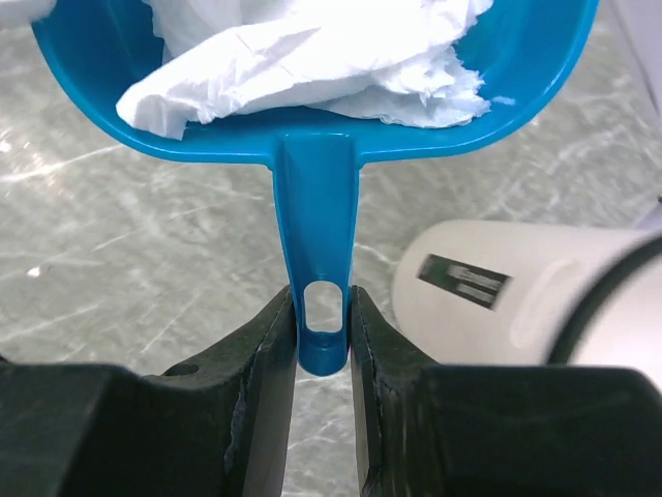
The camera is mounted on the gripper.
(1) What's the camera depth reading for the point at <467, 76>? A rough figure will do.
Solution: 104 mm
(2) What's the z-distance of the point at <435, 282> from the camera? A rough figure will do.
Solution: 354 mm
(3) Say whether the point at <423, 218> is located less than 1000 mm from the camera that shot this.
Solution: yep
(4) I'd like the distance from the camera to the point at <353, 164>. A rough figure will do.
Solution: 99 mm
